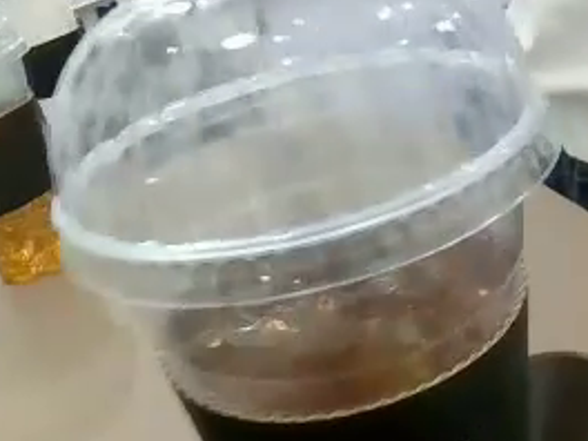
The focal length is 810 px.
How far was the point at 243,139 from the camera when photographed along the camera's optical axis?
0.395 feet

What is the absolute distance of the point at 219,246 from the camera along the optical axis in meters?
0.115

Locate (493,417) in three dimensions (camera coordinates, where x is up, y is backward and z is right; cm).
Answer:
(-3.6, -14.3, 3.7)

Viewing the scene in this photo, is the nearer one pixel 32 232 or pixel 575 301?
pixel 575 301

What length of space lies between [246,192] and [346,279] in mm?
20

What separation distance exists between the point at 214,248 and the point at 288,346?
0.020 metres

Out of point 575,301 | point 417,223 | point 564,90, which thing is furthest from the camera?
point 564,90

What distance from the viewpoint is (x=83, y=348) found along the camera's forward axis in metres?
0.416

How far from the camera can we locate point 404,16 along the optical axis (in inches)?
4.86

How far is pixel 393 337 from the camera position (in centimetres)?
12.3

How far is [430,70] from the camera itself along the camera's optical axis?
11.9cm

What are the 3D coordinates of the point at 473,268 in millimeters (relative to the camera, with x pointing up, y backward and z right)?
(-7, -124, 28)

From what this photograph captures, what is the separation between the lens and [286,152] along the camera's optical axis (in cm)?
11.9

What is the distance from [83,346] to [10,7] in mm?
505

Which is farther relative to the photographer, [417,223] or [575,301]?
[575,301]

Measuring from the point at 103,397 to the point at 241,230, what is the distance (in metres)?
0.277

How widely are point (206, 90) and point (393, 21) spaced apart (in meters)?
0.031

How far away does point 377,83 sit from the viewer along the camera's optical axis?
11.9cm

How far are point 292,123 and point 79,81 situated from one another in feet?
0.127

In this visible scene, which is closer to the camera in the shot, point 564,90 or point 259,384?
point 259,384

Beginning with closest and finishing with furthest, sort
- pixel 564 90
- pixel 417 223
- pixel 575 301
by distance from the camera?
pixel 417 223 < pixel 575 301 < pixel 564 90

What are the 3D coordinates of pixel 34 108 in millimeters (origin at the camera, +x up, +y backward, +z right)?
(73, -491, -164)

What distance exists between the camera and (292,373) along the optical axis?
126mm
